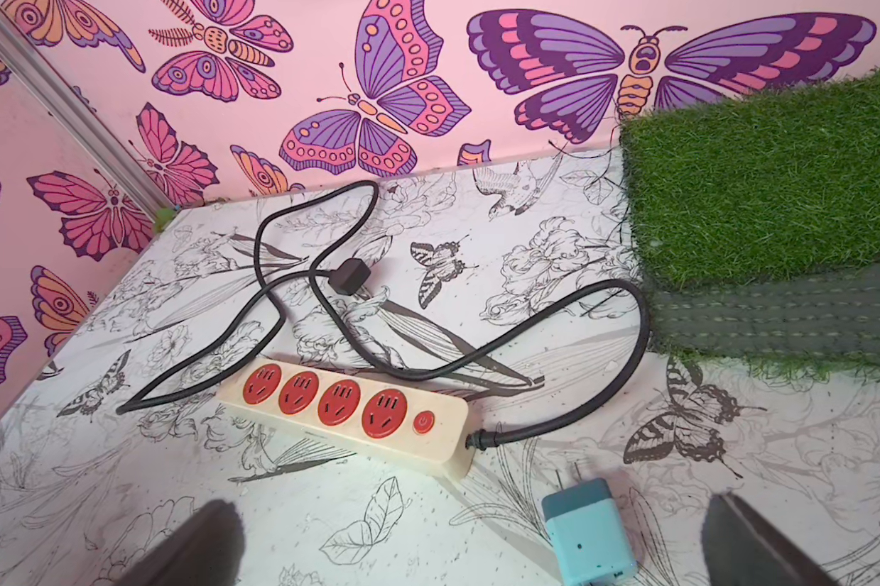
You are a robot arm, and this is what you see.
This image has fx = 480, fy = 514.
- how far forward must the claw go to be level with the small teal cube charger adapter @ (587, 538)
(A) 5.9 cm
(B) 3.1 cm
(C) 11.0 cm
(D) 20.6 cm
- C
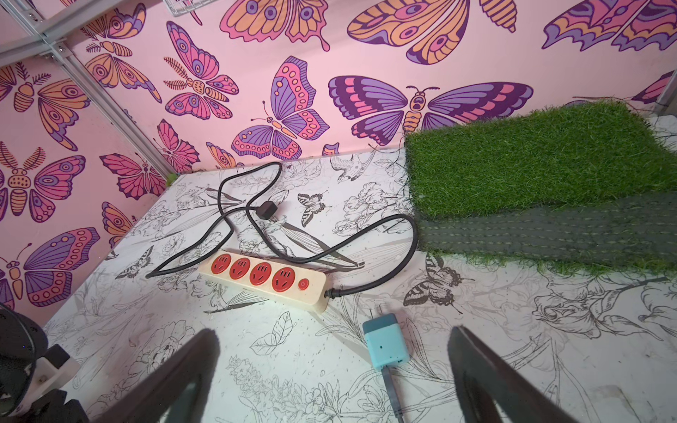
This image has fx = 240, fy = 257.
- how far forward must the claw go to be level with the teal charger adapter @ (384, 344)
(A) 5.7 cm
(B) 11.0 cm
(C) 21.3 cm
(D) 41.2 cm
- B
